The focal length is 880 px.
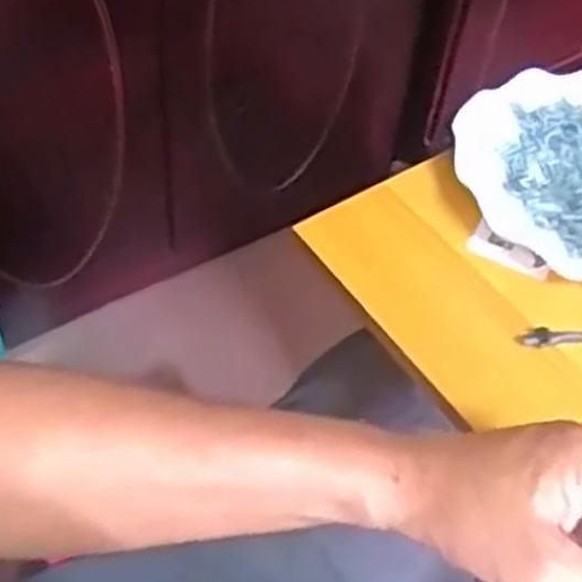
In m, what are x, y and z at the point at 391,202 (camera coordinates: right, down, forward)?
(0.064, -0.058, 0.569)

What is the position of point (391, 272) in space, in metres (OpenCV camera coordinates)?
(0.061, -0.012, 0.547)

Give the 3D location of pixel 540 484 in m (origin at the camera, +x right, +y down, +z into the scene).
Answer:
(0.101, 0.077, 0.377)

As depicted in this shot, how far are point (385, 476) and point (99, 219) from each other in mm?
611

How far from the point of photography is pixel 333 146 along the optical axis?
1081 millimetres

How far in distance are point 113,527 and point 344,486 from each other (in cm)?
10.6

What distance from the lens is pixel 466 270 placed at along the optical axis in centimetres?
54.9

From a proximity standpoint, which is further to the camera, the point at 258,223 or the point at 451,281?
the point at 258,223

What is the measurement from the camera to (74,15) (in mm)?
728

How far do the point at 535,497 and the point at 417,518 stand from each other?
0.050m

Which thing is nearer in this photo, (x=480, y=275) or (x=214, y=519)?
(x=214, y=519)

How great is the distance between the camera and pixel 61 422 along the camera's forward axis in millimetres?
385

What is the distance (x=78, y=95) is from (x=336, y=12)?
33.4cm

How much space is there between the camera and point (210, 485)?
399mm

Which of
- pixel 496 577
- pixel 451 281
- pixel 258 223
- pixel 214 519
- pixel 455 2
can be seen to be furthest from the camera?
pixel 258 223

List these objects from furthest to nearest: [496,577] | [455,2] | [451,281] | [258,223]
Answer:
1. [258,223]
2. [455,2]
3. [451,281]
4. [496,577]

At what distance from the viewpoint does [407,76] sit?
3.410 ft

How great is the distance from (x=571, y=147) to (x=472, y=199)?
92mm

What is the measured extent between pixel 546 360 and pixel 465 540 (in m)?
0.161

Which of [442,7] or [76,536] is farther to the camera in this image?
[442,7]

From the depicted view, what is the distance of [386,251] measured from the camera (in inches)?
21.84

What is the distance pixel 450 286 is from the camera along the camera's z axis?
541mm

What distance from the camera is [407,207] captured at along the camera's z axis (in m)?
0.568
